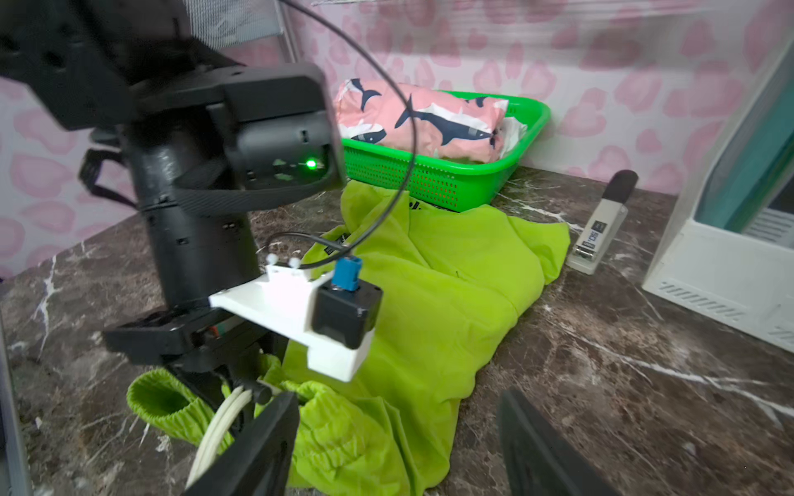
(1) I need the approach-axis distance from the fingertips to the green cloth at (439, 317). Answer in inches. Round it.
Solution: Estimated 6 inches.
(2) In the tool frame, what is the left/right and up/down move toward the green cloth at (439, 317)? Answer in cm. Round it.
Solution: It's 4 centimetres right and 8 centimetres down in the gripper's frame.
